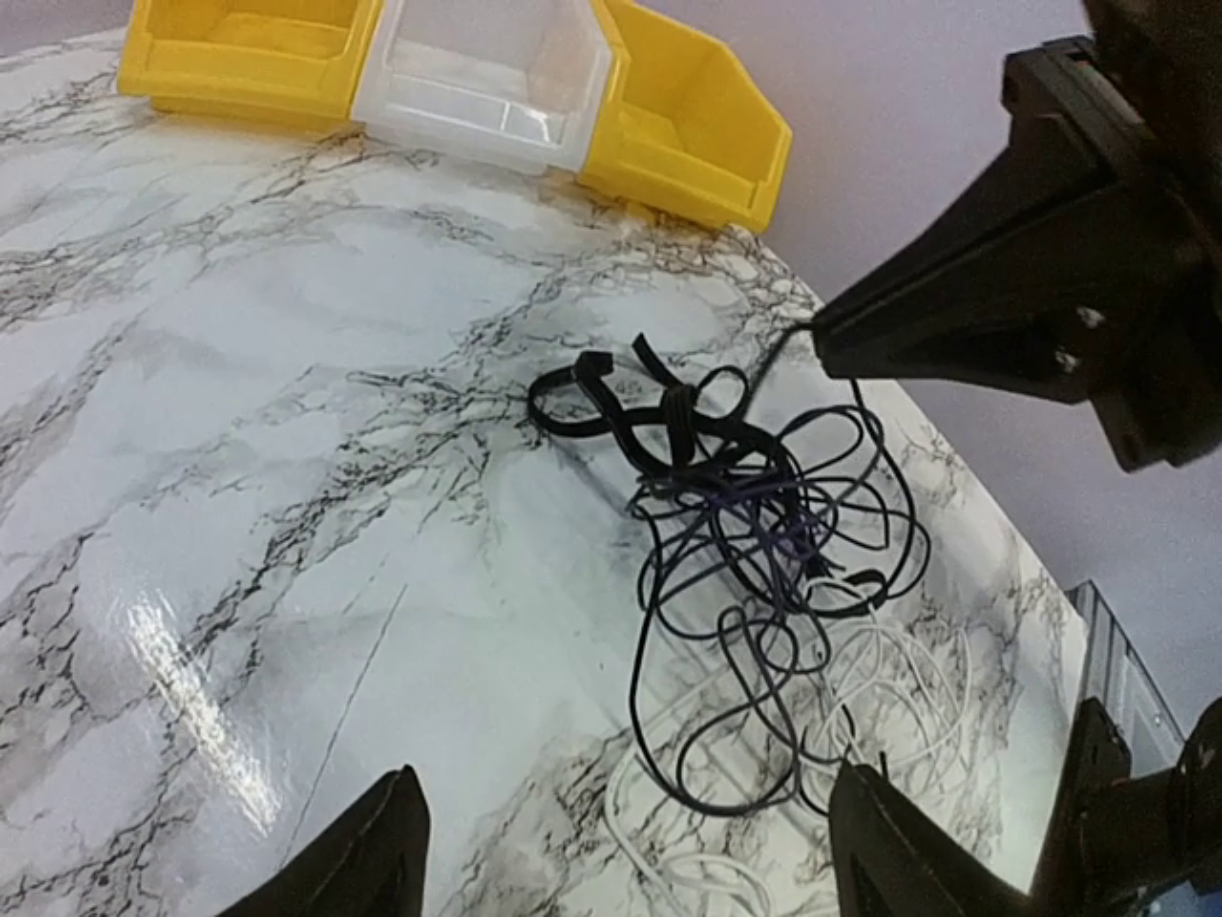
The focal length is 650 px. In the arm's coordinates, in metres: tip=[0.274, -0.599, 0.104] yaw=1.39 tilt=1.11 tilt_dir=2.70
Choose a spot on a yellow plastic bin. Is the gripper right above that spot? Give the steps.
Yellow plastic bin: pixel (676, 161)
Where the gripper would land: (483, 830)
Offset right in the image ≈ 0.054 m
Offset up in the image ≈ 0.315 m
Image right, in the arm's axes = (cos(yaw), sin(yaw)) = (cos(1.39), sin(1.39)) = (0.180, 0.984)
Image up, in the arm's axes = (-sin(yaw), cos(yaw)) = (-0.984, 0.180)
Move = offset right × image right + offset up × image up = 0.054 × (0.180, 0.984) + 0.315 × (-0.984, 0.180) = (-0.300, 0.110) m
Target = tip + move = (0.274, -0.599) + (-0.300, 0.110) = (-0.026, -0.489) m
Distance to move = √((-0.300)² + 0.110²) = 0.320 m
Lined up (within 0.02 m)? 0.320 ≥ 0.02, so no
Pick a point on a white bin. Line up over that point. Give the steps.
White bin: pixel (461, 100)
Where the gripper would land: (483, 830)
Offset right in the image ≈ -0.065 m
Offset up in the image ≈ 0.292 m
Image right, in the arm's axes = (cos(yaw), sin(yaw)) = (cos(1.39), sin(1.39)) = (0.180, 0.984)
Image up, in the arm's axes = (-sin(yaw), cos(yaw)) = (-0.984, 0.180)
Move = offset right × image right + offset up × image up = -0.065 × (0.180, 0.984) + 0.292 × (-0.984, 0.180) = (-0.299, -0.011) m
Target = tip + move = (0.274, -0.599) + (-0.299, -0.011) = (-0.025, -0.610) m
Distance to move = √((-0.299)² + (-0.011)²) = 0.299 m
Lined up already (within 0.02 m)? 0.299 ≥ 0.02, so no
